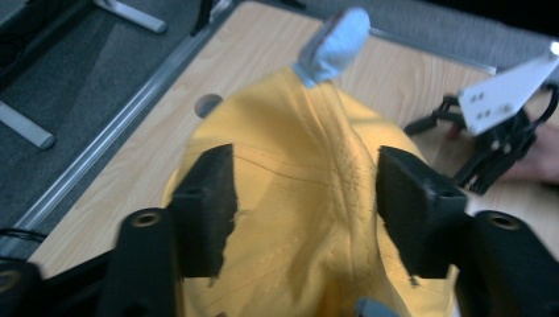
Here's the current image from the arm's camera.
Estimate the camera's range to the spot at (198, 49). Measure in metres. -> It's about 1.347 meters away.
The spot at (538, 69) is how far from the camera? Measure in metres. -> About 0.262 meters from the camera.
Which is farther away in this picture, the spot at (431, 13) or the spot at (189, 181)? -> It's the spot at (431, 13).
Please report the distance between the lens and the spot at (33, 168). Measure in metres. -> Depth: 1.147 meters.
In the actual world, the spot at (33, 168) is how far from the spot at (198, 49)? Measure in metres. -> Close to 0.848 meters.
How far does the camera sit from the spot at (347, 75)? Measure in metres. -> It's about 0.477 meters away.
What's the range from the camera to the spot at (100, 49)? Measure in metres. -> Approximately 1.400 meters.
